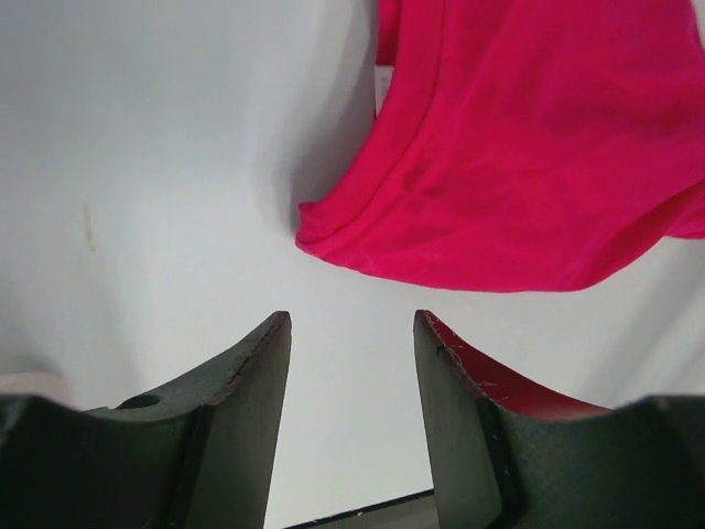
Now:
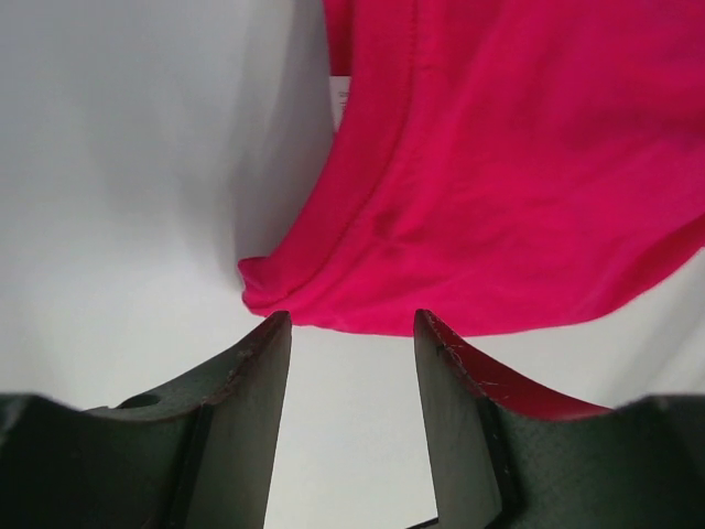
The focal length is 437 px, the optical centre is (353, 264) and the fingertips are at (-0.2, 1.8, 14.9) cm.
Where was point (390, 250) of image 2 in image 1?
[413, 203]
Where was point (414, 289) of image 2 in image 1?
[431, 238]
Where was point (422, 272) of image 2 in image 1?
[437, 223]
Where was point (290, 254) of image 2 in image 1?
[336, 201]
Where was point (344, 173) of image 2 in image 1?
[381, 139]
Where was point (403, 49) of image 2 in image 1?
[434, 45]
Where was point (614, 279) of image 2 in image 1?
[594, 252]
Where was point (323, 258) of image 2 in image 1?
[361, 203]
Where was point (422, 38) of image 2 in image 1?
[447, 37]
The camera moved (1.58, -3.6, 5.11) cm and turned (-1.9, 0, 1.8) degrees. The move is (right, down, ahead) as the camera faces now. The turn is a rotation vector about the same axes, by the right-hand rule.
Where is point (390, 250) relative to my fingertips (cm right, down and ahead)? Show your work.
Same point in image 1: (413, 203)
Lens distortion: small
Without the rotation = (413, 203) rotated by (1.9, 0, -1.8) degrees = (411, 186)
Disparity in y = 186 - 250 = -64 px
Pixels from centre = 186 - 264 = -78 px
Depth = (focal length * move down - pixels from centre * move ahead) / disparity = (437 * (-3.6) - (-78) * 5.11) / (-64) = (-1573.2 - (-398.58)) / (-64) = -1174.62 / (-64) = 18.4 cm
Right of the camera = (x - centre x) * depth / focal length = (390 - 353) * 18.4 / 437 = 1.6 cm
Down from the camera = (y - centre y) * depth / focal length = (250 - 264) * 18.4 / 437 = -0.6 cm
From the fingertips = (right, down, depth) - fingertips = (1.6, -0.6, 18.4) - (-0.2, 1.8, 14.9) = (1.8, -2.4, 3.5) cm
Between the fingers? no
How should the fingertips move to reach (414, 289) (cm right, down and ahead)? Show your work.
Same point in image 1: (431, 238)
Lens distortion: small
Without the rotation = (431, 238) rotated by (1.9, 0, -1.8) degrees = (430, 221)
Disparity in y = 221 - 289 = -68 px
Pixels from centre = 221 - 264 = -43 px
Depth = (focal length * move down - pixels from centre * move ahead) / disparity = (437 * (-3.6) - (-43) * 5.11) / (-68) = (-1573.2 - (-219.73)) / (-68) = -1353.47 / (-68) = 19.9 cm
Right of the camera = (x - centre x) * depth / focal length = (414 - 353) * 19.9 / 437 = 2.8 cm
Down from the camera = (y - centre y) * depth / focal length = (289 - 264) * 19.9 / 437 = 1.1 cm
From the fingertips = (right, down, depth) - fingertips = (2.8, 1.1, 19.9) - (-0.2, 1.8, 14.9) = (3.0, -0.7, 5.0) cm
Between the fingers? no
